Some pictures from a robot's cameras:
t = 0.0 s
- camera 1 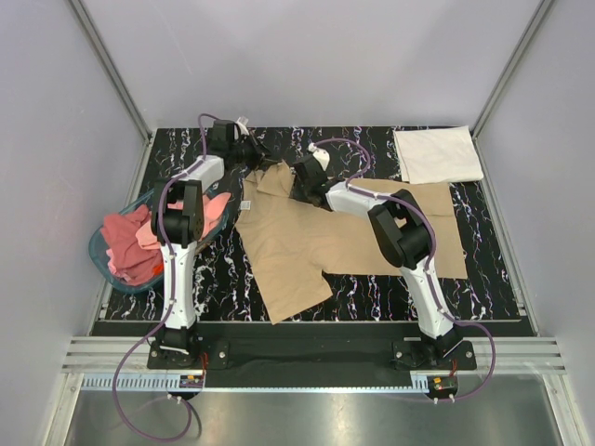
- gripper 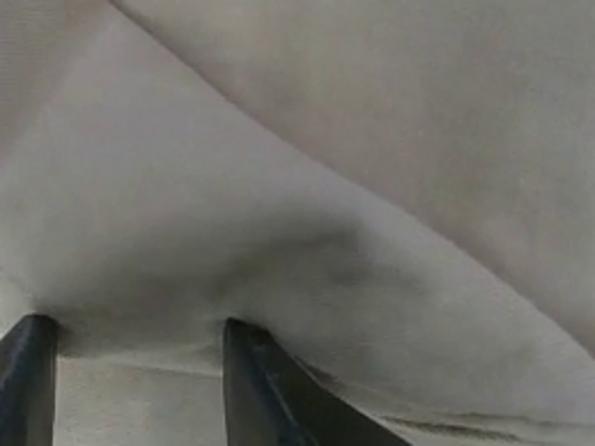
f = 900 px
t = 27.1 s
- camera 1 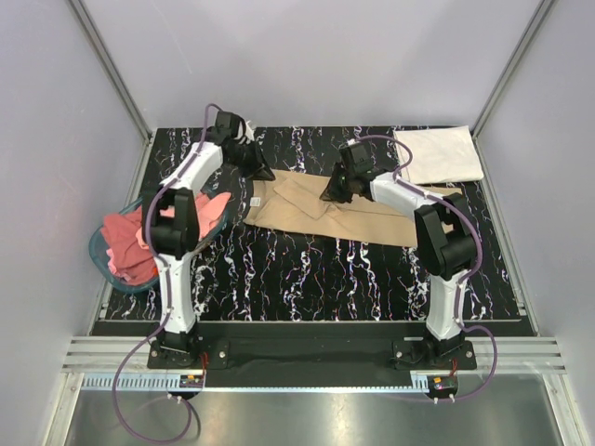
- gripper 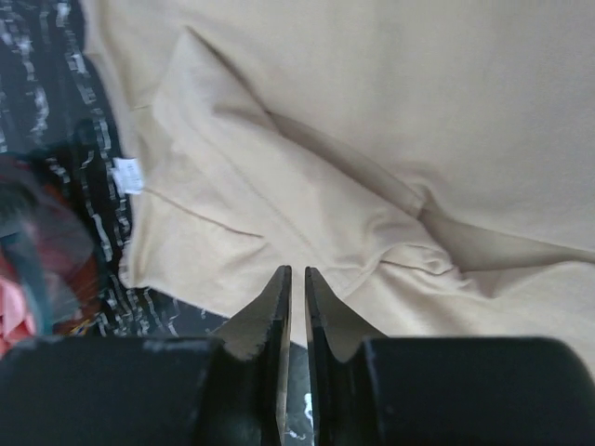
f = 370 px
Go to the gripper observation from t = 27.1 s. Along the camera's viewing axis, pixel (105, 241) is 37.6 cm out.
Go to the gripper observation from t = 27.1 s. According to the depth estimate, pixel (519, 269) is 16.3 cm from the camera.
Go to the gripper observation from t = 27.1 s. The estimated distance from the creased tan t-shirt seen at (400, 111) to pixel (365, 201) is 4.6 cm.
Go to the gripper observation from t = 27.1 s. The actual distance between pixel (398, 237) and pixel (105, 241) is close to 32.1 cm.
